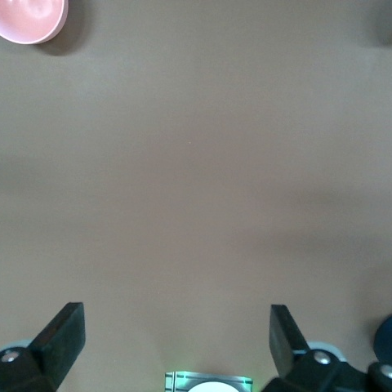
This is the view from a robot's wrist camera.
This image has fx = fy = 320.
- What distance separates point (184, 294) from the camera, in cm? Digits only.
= 65.1
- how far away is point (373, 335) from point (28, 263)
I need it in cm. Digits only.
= 73.3
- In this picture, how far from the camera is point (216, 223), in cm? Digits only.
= 60.6
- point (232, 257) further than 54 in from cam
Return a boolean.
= False
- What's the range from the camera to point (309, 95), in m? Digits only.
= 0.535
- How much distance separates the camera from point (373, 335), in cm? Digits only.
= 65.1
